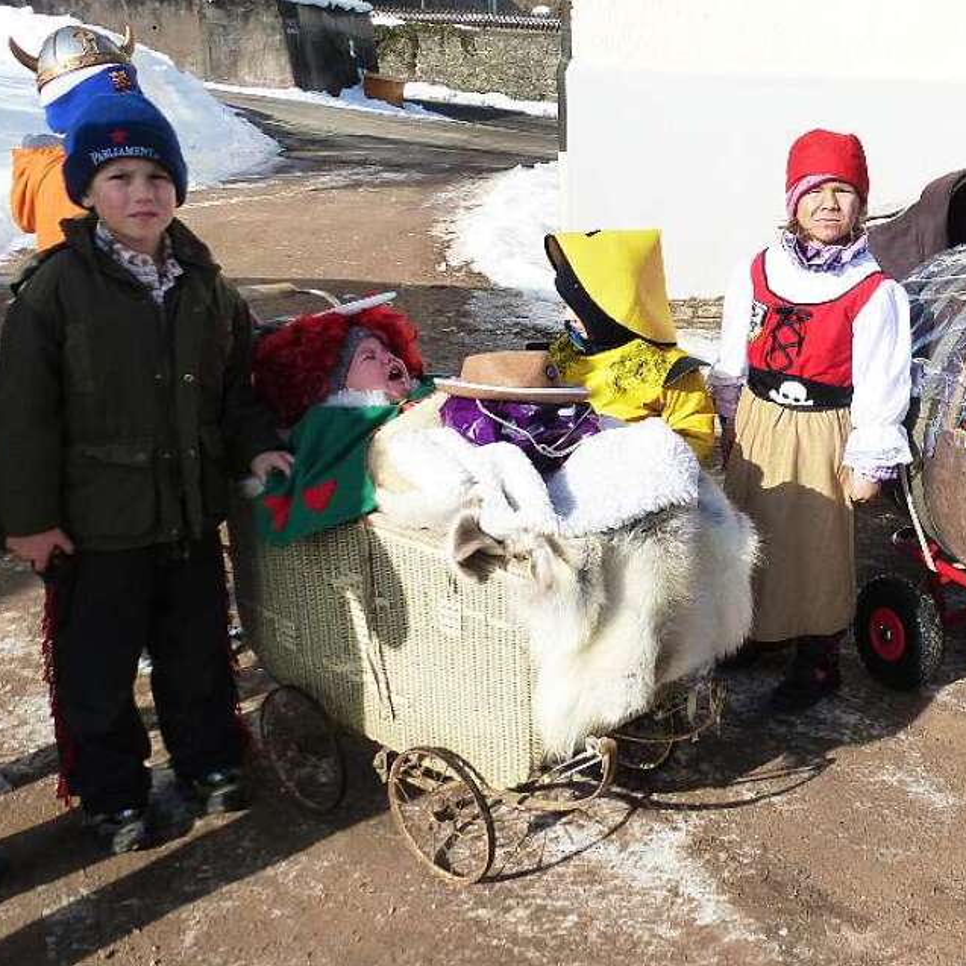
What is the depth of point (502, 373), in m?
2.873
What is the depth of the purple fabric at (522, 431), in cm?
292.0
